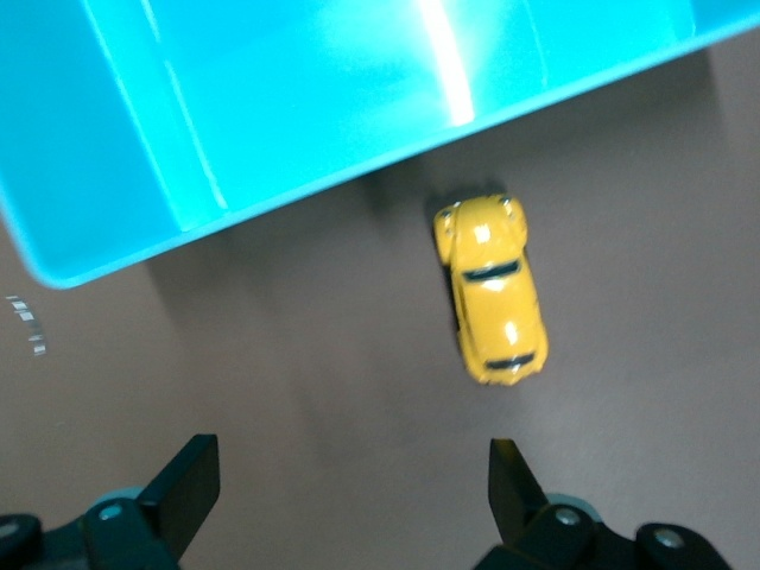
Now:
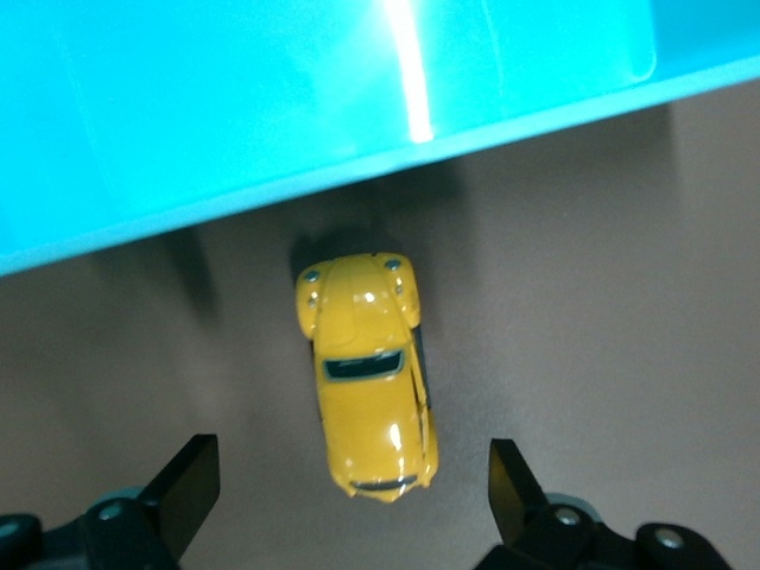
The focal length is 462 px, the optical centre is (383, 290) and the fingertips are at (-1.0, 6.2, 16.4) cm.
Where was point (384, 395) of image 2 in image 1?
[507, 290]
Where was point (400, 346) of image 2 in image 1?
[516, 257]
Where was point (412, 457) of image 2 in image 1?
[530, 337]
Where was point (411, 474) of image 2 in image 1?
[529, 350]
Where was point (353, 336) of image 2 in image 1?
[481, 253]
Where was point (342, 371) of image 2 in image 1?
[476, 277]
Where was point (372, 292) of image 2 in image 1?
[491, 221]
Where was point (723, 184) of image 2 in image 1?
out of view
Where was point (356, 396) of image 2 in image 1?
[488, 291]
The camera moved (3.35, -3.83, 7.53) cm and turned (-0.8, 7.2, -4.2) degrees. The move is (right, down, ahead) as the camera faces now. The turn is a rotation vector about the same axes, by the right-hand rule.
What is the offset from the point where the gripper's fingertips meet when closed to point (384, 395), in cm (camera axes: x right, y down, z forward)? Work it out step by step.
Same point in image 1: (507, 290)
Lens distortion: small
Without the rotation = (507, 290) rotated by (0.8, -7.2, 4.2) degrees = (446, 290)
Disparity in y = 290 - 395 = -105 px
Pixels from centre = 290 - 290 = 0 px
Depth = (focal length · move down - pixels from centre · move ahead) / disparity = (462 · (-3.83) - 0 · 7.53) / (-105) = (-1769.46 - 0) / (-105) = -1769.46 / (-105) = 16.9 cm
Right of the camera = (x - centre x) · depth / focal length = (384 - 383) · 16.9 / 462 = 0.0 cm
Down from the camera = (y - centre y) · depth / focal length = (395 - 290) · 16.9 / 462 = 3.8 cm
Offset = (right, down, depth) - fingertips = (0.0, 3.8, 16.9) - (-1.0, 6.2, 16.4) = (1.0, -2.4, 0.5) cm
Between the fingers? no
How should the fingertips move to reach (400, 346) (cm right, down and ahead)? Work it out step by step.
Same point in image 1: (516, 257)
Lens distortion: small
Without the rotation = (516, 257) rotated by (0.8, -7.2, 4.2) degrees = (457, 259)
Disparity in y = 259 - 346 = -87 px
Pixels from centre = 259 - 290 = -31 px
Depth = (focal length · move down - pixels from centre · move ahead) / disparity = (462 · (-3.83) - (-31) · 7.53) / (-87) = (-1769.46 - (-233.43)) / (-87) = -1536.03 / (-87) = 17.7 cm
Right of the camera = (x - centre x) · depth / focal length = (400 - 383) · 17.7 / 462 = 0.7 cm
Down from the camera = (y - centre y) · depth / focal length = (346 - 290) · 17.7 / 462 = 2.1 cm
Offset = (right, down, depth) - fingertips = (0.7, 2.1, 17.7) - (-1.0, 6.2, 16.4) = (1.7, -4.1, 1.3) cm
Between the fingers? no
